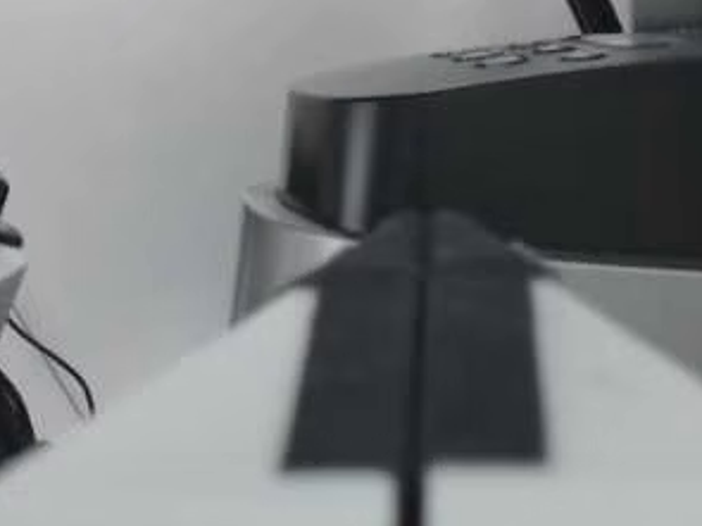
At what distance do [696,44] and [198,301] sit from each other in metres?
0.723

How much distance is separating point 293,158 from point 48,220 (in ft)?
2.361

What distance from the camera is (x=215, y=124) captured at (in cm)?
94.1

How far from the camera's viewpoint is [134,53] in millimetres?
930

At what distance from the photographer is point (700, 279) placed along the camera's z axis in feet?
0.858

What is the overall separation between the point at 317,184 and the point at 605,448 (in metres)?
0.196

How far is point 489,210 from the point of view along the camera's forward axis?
0.262 meters

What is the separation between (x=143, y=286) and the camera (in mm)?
991

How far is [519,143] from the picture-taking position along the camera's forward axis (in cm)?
26.2

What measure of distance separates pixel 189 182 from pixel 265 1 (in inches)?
5.03

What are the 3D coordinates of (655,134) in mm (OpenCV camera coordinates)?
(54, -23, 267)

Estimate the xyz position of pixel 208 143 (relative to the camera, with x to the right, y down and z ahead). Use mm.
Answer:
(-88, -74, 946)

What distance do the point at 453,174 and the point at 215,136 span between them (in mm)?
693

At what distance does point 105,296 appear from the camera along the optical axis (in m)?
0.997

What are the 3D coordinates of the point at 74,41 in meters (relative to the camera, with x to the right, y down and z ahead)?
(-0.168, -0.135, 0.931)

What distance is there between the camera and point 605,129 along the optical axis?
265 mm

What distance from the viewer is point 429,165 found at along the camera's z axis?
10.24 inches
